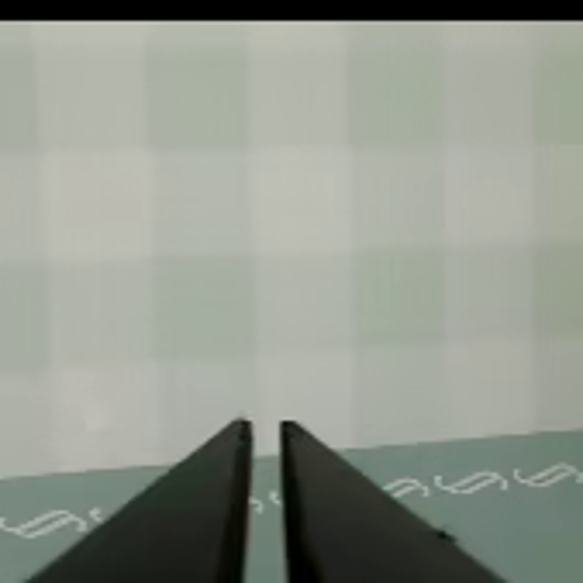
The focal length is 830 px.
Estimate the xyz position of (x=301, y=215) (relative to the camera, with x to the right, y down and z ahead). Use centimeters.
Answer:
(0.4, -2.9, 31.8)

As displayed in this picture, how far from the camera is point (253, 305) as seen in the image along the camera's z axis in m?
0.317

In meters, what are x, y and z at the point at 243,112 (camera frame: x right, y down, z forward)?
(-0.018, -0.067, 0.311)

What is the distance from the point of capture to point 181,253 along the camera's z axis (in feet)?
1.017

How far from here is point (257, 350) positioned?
0.318 m

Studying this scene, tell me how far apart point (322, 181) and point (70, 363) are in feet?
0.384

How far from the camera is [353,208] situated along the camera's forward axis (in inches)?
12.66

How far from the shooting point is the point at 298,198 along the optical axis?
31.7 centimetres

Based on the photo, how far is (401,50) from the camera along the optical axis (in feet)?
1.052

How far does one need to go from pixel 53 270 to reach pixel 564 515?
0.231 meters

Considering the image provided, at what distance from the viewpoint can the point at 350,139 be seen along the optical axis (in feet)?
1.048

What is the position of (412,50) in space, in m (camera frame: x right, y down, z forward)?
(0.046, -0.092, 0.321)

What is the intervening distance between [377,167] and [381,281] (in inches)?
1.74

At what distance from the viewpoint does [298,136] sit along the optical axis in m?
0.315

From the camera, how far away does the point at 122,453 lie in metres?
0.311

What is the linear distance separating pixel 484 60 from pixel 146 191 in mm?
141

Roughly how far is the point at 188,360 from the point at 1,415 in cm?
7.1

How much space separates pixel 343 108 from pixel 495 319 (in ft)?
0.341
